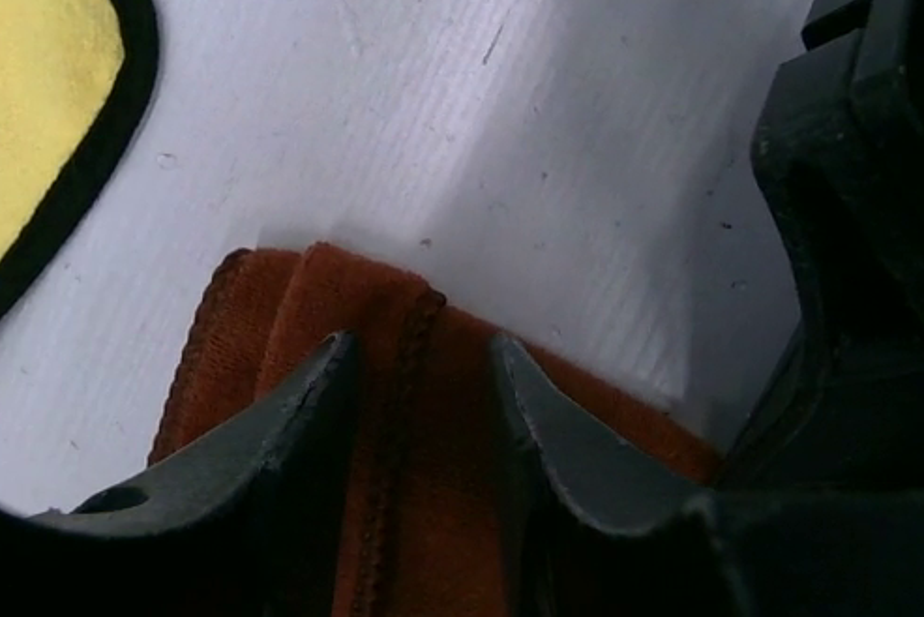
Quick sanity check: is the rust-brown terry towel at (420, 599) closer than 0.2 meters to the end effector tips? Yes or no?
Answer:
yes
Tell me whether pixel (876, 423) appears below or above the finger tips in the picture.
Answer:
below
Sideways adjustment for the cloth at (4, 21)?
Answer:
left: 10 centimeters
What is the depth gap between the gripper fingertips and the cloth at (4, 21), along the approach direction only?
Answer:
7 centimeters
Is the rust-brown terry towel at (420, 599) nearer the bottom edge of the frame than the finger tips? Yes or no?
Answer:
yes
